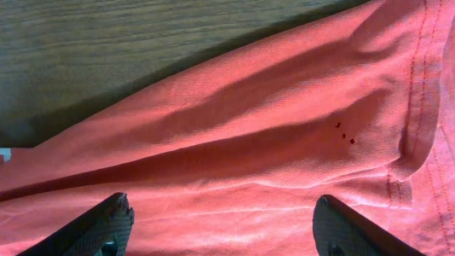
Query: Would the gripper have to move left or right to meet the fabric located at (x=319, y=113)?
Result: For the fabric, it's right.
Query: Along the approach axis only, how far from the fingertips to the fabric (centimeters)?
Result: 9.4 cm from the fingertips.
